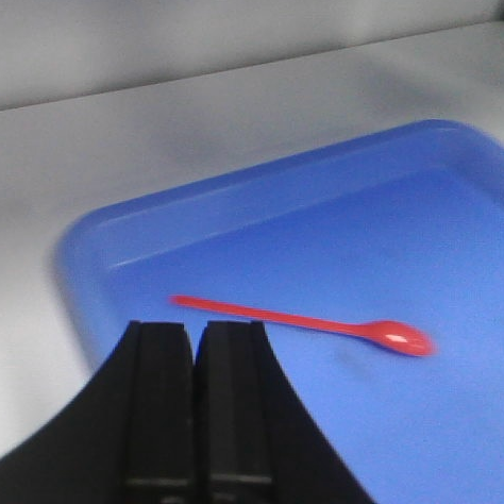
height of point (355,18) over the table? It's 2.8 cm up.
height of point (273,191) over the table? It's 2.1 cm up.
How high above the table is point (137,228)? It's 2.3 cm up.
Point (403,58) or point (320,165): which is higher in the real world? It's point (320,165).
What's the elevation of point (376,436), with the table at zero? Its height is 0.0 cm.
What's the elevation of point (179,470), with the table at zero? Its height is 16.9 cm.
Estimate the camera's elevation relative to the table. The camera is at 24.5 cm.
